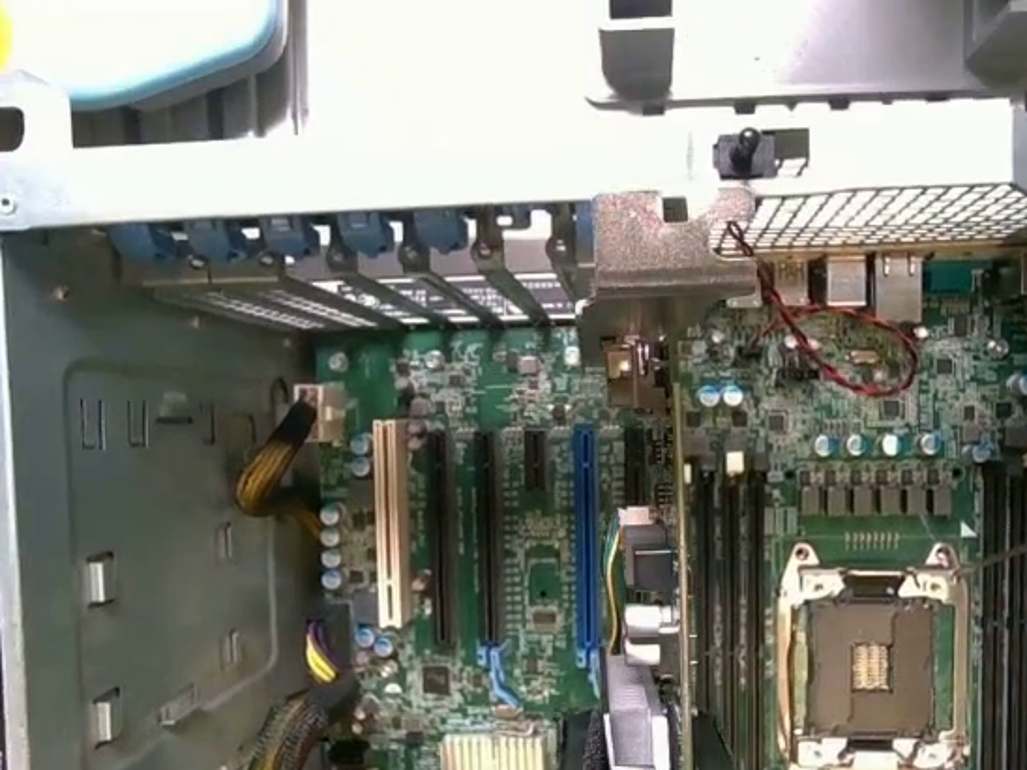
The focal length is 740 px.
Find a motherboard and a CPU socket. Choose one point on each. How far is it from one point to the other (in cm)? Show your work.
Motherboard: at (896, 576), depth ≈ 29.7 cm
CPU socket: at (872, 645), depth ≈ 30.2 cm
Offset in the image plane ≈ 3.0 cm
Depth offset = 30.2 − 29.7 = 0.5 cm
Total distance = √(offset in the image plane² + depth offset²) = √(3.0² + 0.5²) = 3.0 cm
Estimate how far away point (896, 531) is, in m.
0.300
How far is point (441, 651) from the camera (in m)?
0.318
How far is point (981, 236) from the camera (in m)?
0.253
